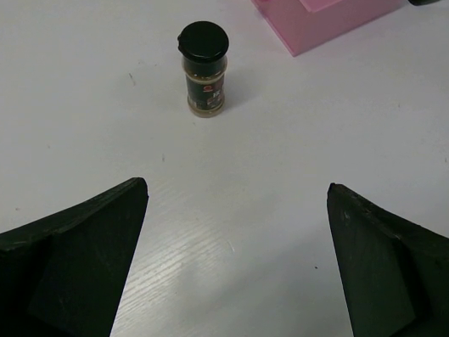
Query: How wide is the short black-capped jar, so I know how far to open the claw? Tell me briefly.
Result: Edge to edge, the short black-capped jar spans 35 millimeters.
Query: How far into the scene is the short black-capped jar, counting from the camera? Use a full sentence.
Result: By my estimate, the short black-capped jar is 268 millimeters from the camera.
